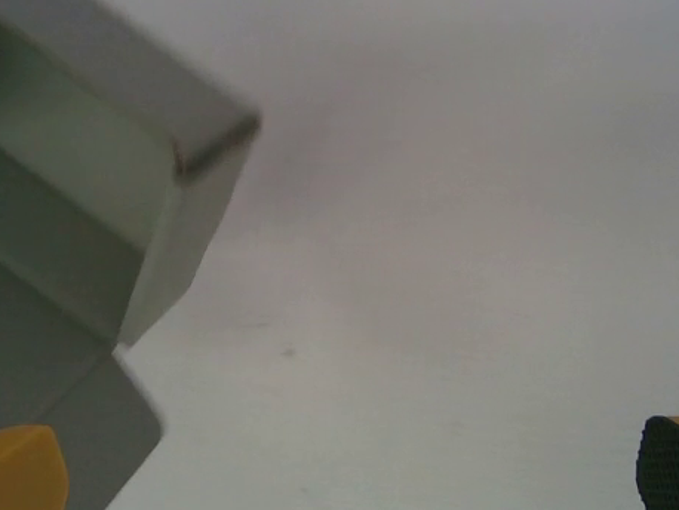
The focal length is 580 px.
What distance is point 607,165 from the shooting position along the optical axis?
8.93 inches

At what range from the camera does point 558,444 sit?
218 millimetres

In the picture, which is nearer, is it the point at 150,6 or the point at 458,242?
the point at 458,242

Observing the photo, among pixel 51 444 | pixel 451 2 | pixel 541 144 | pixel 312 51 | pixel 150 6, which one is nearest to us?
pixel 51 444

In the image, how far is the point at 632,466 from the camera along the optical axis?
204mm

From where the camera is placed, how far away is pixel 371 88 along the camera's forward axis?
288mm

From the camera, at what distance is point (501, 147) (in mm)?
250

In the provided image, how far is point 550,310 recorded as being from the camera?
228mm

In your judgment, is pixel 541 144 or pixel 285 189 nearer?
pixel 541 144

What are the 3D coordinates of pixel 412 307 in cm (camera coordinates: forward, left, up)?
(25.6, -3.2, -2.3)

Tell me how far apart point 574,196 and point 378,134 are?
98 millimetres

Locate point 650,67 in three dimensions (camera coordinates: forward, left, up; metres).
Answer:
(0.225, -0.125, 0.075)

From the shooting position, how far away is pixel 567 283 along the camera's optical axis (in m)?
0.226

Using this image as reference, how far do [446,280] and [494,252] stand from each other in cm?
2.4

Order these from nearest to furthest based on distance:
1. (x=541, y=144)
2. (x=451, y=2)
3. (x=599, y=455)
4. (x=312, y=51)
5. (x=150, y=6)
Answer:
(x=599, y=455), (x=541, y=144), (x=451, y=2), (x=312, y=51), (x=150, y=6)

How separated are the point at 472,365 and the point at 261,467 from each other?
114 millimetres

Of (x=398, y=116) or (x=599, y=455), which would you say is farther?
(x=398, y=116)

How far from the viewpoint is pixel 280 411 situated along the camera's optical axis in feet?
0.915

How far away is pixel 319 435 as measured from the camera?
26.7cm

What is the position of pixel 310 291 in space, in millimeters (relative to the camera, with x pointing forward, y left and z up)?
(284, 14, -17)

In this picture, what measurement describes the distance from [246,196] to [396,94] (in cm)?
9.7

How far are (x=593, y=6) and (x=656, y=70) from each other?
4.1 cm

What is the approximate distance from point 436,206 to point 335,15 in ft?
0.415
